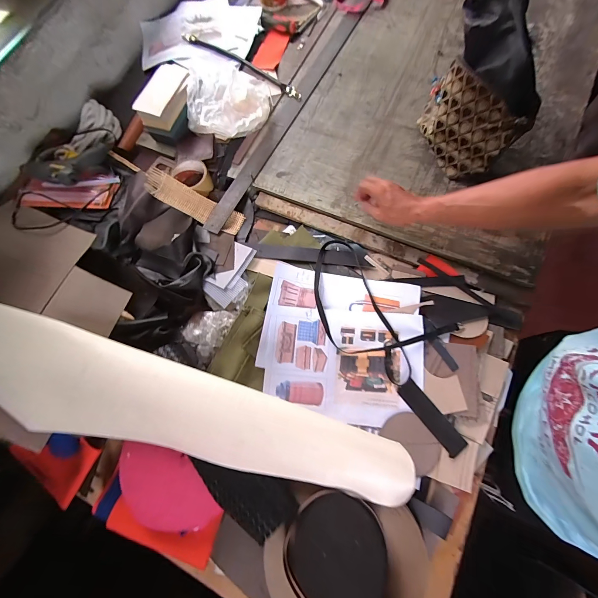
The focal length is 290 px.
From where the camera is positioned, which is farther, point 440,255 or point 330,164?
point 330,164

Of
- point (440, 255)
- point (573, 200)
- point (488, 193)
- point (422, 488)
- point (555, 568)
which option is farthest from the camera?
point (555, 568)

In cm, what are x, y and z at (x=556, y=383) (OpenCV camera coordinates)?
(32.1, 10.6, 35.7)

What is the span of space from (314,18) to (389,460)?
46.25 inches

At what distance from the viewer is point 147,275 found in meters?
0.649

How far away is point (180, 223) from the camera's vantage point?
0.673 meters

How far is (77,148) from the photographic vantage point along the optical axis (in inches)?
29.11

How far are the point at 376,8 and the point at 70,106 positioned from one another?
0.953 meters

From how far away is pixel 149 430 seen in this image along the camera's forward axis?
47.2 centimetres

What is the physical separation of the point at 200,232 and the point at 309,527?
0.620 meters

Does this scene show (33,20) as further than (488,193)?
Yes

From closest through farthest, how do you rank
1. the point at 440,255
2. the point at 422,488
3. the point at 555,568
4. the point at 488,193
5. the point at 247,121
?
1. the point at 488,193
2. the point at 422,488
3. the point at 440,255
4. the point at 247,121
5. the point at 555,568

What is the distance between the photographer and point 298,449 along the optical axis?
43.4 centimetres

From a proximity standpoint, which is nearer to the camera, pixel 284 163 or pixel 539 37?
pixel 284 163

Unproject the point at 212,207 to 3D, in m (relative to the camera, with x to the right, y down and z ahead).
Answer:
(-0.209, -0.222, 0.690)

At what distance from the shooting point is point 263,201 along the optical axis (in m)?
0.703

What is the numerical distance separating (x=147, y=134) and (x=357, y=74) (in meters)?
0.600

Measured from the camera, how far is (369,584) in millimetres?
389

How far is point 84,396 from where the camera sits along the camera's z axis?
481 millimetres

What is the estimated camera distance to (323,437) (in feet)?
1.421

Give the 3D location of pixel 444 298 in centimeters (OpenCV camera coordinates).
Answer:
(30.0, -0.1, 58.8)

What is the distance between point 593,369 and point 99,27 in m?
1.333

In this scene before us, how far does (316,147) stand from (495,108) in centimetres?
38.1
